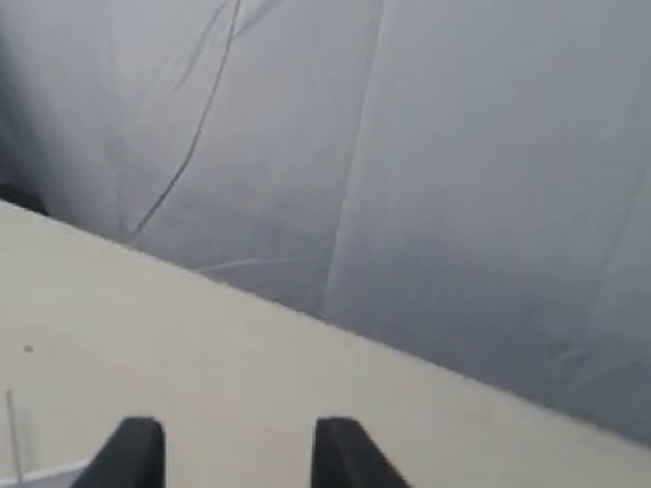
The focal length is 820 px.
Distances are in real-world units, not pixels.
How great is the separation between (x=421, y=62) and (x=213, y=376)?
1.076 ft

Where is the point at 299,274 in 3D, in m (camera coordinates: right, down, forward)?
(-0.028, 0.032, 0.886)

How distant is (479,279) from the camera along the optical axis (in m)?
0.797

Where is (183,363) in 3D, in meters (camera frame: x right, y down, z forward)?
(-0.114, 0.096, 0.656)

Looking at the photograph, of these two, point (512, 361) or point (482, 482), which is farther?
point (512, 361)

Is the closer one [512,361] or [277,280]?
[512,361]

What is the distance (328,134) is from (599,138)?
243mm

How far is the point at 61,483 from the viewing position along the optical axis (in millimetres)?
517

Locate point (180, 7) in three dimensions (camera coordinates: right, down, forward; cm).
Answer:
(-14.6, -23.7, 82.5)

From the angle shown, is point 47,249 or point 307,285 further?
point 307,285

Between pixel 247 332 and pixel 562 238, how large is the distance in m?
0.288

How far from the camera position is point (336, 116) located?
79.6 centimetres

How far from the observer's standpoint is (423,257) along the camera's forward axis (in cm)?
81.4

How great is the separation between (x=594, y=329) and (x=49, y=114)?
0.646 meters

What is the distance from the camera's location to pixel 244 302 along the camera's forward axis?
74.8cm

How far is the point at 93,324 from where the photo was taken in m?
0.677

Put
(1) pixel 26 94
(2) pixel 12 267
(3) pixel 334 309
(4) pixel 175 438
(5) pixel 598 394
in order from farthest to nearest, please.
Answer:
(1) pixel 26 94 > (3) pixel 334 309 > (5) pixel 598 394 > (2) pixel 12 267 > (4) pixel 175 438

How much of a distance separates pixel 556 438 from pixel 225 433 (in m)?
0.263

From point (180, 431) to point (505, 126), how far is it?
37.8cm

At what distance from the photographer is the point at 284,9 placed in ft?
2.545

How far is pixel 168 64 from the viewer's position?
0.856 metres

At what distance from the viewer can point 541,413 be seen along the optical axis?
694 mm

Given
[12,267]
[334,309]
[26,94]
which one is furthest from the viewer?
[26,94]
